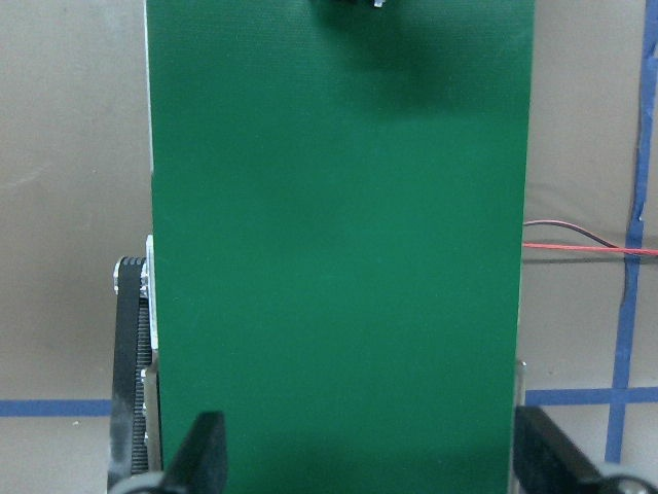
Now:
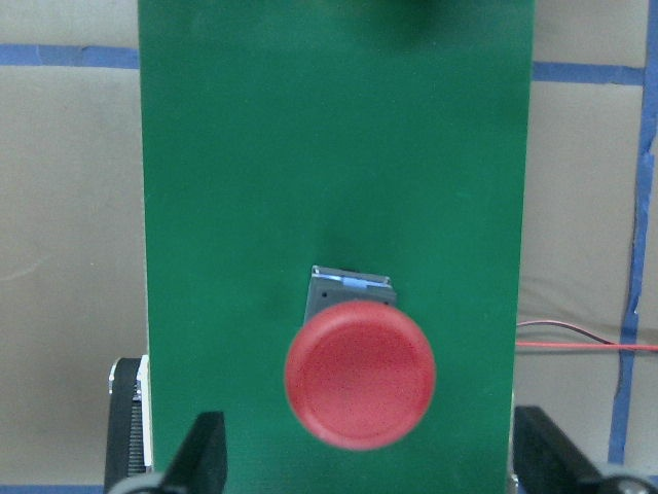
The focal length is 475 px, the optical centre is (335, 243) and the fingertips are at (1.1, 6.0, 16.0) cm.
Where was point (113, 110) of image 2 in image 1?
[113, 12]
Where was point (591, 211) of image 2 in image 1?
[595, 116]
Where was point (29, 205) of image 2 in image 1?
[28, 111]
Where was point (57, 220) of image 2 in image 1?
[57, 126]
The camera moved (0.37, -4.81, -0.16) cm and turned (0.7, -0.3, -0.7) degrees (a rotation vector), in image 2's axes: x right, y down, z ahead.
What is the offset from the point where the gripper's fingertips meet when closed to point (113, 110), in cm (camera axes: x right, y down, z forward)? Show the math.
Match in image 1: (113, 12)
Lens distortion: small
With the camera's turn undone = (113, 12) rotated by (-0.7, 0.3, 0.7) degrees = (120, 17)
Disparity in y = 17 - 110 = -93 px
Pixels from centre = 17 - 243 = -226 px
Depth = (focal length * move down - pixels from centre * move ahead) / disparity = (475 * (-4.81) - (-226) * (-0.16)) / (-93) = (-2284.75 - 36.16) / (-93) = -2320.91 / (-93) = 25.0 cm
Right of the camera = (x - centre x) * depth / focal length = (113 - 335) * 25.0 / 475 = -11.7 cm
Down from the camera = (y - centre y) * depth / focal length = (110 - 243) * 25.0 / 475 = -7.0 cm
Offset = (right, down, depth) - fingertips = (-11.7, -7.0, 25.0) - (1.1, 6.0, 16.0) = (-12.8, -13.0, 9.0) cm
Is that point where the fingertips would close? no
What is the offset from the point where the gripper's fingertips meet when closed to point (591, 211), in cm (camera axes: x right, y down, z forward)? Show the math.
Match in image 1: (595, 116)
Lens distortion: small
With the camera's turn undone = (595, 116) rotated by (-0.7, 0.3, 0.7) degrees = (599, 125)
Disparity in y = 125 - 211 = -86 px
Pixels from centre = 125 - 243 = -118 px
Depth = (focal length * move down - pixels from centre * move ahead) / disparity = (475 * (-4.81) - (-118) * (-0.16)) / (-86) = (-2284.75 - 18.88) / (-86) = -2303.63 / (-86) = 26.8 cm
Right of the camera = (x - centre x) * depth / focal length = (591 - 335) * 26.8 / 475 = 14.4 cm
Down from the camera = (y - centre y) * depth / focal length = (211 - 243) * 26.8 / 475 = -1.8 cm
Offset = (right, down, depth) - fingertips = (14.4, -1.8, 26.8) - (1.1, 6.0, 16.0) = (13.3, -7.8, 10.8) cm
Is that point where the fingertips would close? no
